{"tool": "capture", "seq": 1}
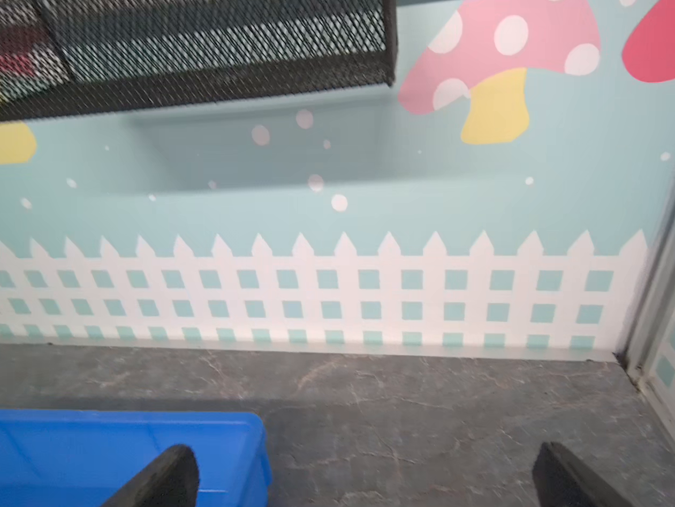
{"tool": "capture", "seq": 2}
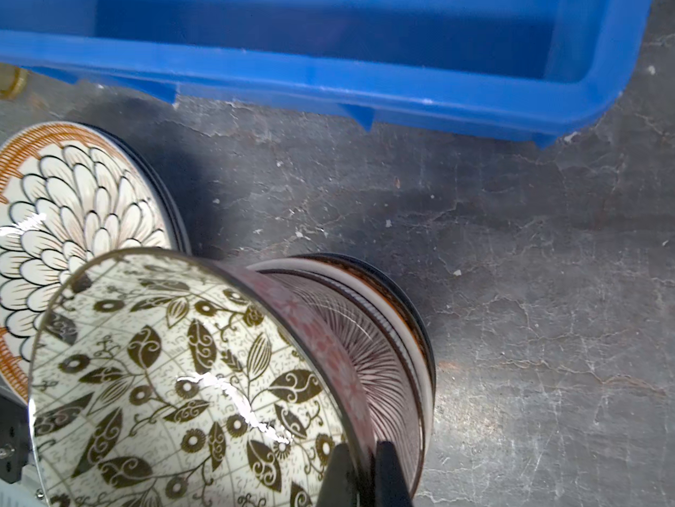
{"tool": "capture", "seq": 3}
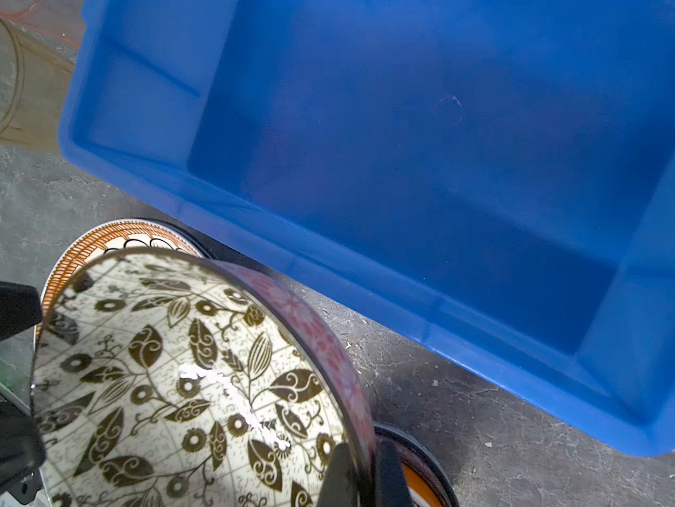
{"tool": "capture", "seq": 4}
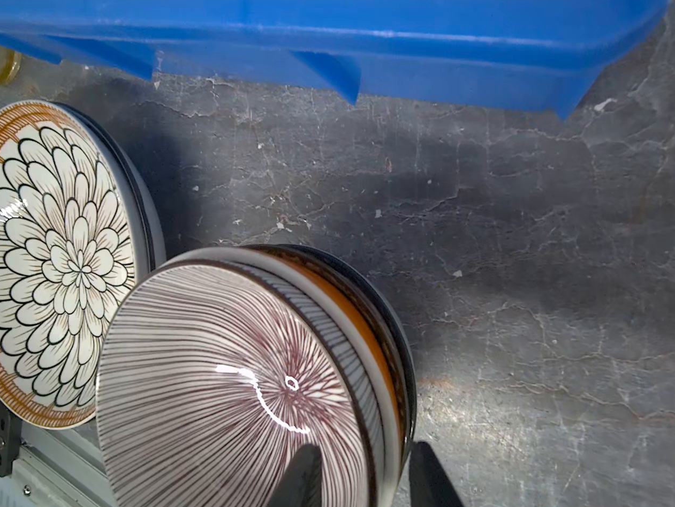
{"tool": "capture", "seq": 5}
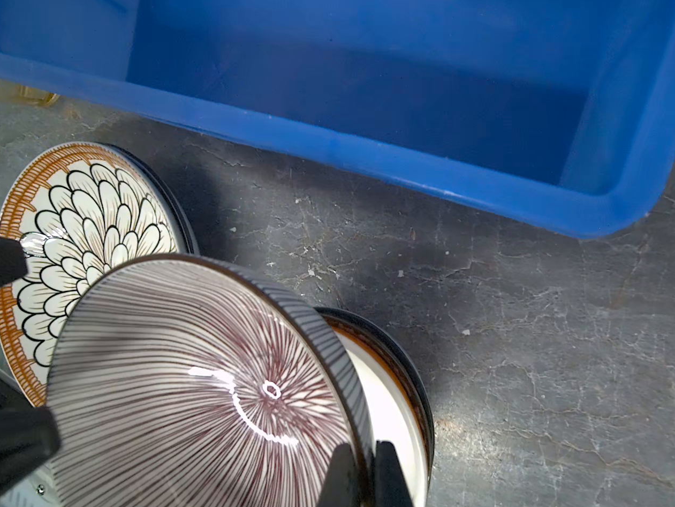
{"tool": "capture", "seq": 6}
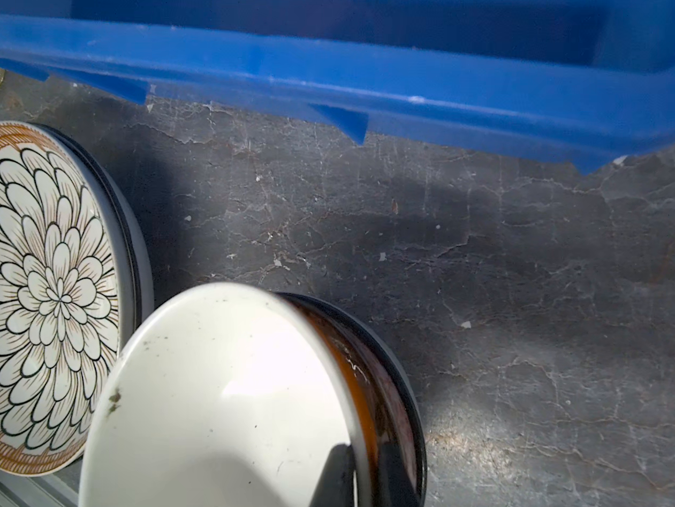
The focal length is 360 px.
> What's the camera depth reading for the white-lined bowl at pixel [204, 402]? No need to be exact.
6 inches
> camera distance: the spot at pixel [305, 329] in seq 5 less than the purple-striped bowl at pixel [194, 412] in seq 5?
yep
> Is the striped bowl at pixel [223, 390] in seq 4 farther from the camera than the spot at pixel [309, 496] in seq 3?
yep
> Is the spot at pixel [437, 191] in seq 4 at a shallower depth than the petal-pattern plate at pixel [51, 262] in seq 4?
yep
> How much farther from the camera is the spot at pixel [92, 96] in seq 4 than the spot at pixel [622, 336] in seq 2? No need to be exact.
4 inches
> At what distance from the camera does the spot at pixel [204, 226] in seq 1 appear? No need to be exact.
20 inches
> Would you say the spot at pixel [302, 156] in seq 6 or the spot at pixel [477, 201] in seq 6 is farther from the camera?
the spot at pixel [302, 156] in seq 6
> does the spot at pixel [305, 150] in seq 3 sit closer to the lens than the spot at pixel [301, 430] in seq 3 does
nope
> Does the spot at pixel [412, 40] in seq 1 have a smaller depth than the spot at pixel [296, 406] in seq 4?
nope
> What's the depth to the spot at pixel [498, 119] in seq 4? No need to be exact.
7 inches
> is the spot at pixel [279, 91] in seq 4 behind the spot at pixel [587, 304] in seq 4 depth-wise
yep
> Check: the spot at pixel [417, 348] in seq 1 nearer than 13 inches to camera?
nope
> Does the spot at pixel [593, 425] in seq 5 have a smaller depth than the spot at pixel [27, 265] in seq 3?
yep
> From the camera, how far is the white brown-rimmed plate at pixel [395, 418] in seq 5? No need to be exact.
6 inches
